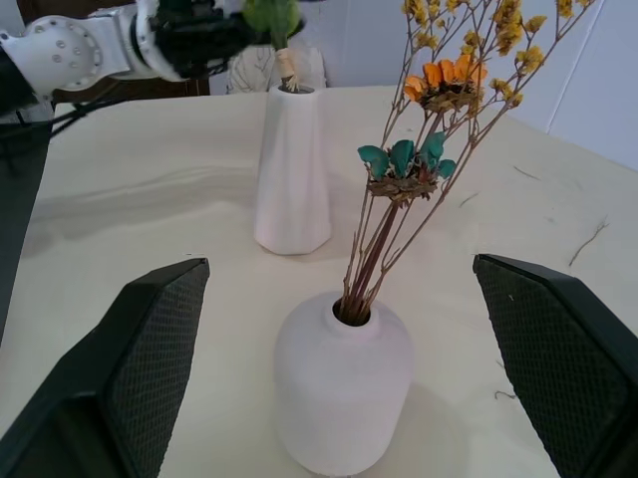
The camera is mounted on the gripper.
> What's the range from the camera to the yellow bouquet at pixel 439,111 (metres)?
Approximately 0.184m.
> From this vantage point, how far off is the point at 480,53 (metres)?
Roughly 0.158m from the viewpoint.
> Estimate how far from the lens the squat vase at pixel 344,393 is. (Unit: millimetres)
About 176mm.
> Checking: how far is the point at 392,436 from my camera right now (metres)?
0.233m, roughly.
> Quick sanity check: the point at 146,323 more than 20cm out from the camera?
no
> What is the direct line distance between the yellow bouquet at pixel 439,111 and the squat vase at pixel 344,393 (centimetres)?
approx 13.8cm
